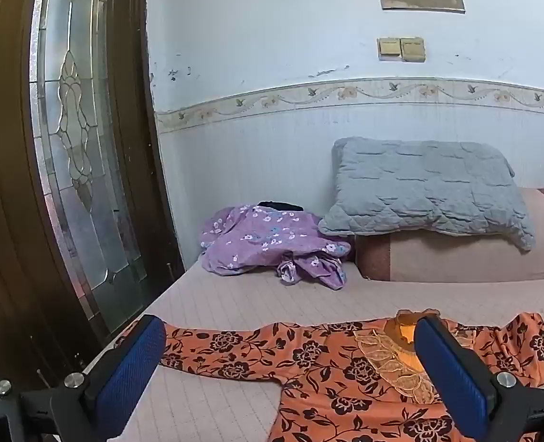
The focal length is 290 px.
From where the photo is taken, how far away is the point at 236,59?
104.8 centimetres

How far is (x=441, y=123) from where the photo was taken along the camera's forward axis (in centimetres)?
86.7

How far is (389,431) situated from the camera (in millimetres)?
316

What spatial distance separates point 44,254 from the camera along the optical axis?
2.277ft

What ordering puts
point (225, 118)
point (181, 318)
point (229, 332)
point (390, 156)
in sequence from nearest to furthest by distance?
point (229, 332) → point (181, 318) → point (390, 156) → point (225, 118)

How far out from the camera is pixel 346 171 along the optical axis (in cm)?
84.2

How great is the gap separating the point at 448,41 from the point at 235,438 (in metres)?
1.255

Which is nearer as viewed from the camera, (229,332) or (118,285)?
(229,332)

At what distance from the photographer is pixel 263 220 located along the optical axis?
1020mm

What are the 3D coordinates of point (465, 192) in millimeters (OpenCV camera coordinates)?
(511, -81, 652)

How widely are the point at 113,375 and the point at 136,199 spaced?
1159mm

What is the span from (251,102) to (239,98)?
57mm

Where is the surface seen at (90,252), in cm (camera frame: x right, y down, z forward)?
(-64.4, 10.3, 89.0)

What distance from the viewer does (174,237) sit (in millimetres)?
1296

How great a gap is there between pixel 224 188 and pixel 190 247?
1.122 ft

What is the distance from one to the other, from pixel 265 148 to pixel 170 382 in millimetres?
897

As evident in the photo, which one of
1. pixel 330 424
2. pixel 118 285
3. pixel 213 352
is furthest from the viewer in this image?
pixel 118 285

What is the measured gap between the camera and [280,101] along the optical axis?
3.441 ft

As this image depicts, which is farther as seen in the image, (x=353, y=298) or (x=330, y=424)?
(x=353, y=298)

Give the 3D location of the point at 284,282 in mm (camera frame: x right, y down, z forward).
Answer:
(34, 168, 795)

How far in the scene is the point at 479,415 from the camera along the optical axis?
5.1cm

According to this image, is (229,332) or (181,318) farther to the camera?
(181,318)

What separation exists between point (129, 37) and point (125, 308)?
1.127m
